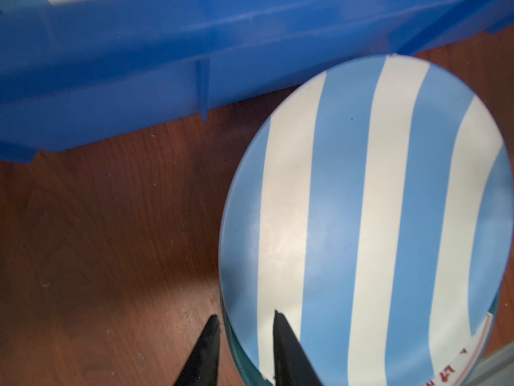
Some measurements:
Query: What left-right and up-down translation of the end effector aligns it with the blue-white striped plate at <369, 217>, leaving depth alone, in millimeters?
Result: 78 to the right, then 16 up
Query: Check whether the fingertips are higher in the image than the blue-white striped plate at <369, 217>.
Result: no
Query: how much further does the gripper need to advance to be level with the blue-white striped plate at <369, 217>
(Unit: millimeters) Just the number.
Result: 55
